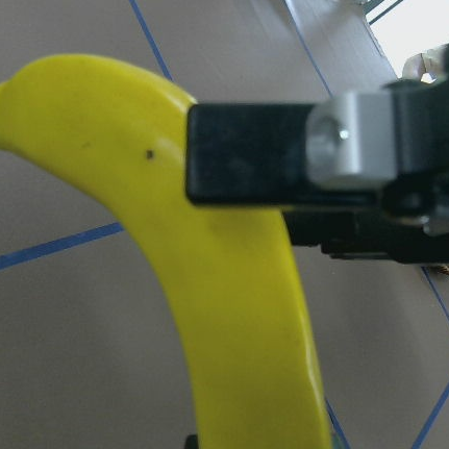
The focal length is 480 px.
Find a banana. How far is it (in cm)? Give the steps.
Position in the image: (96, 120)
Edge pixels: (10, 79), (323, 403)
Size in the image = sqrt((323 - 10)^2 + (403 - 79)^2) = 450 px
Physical size: about 12.2 cm
Distance from the camera = focal length * physical size / size in the image = 480 * 12.2 / 450 = 13.0 cm
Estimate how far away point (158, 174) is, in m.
0.121
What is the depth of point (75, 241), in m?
0.428
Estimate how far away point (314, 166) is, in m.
0.091
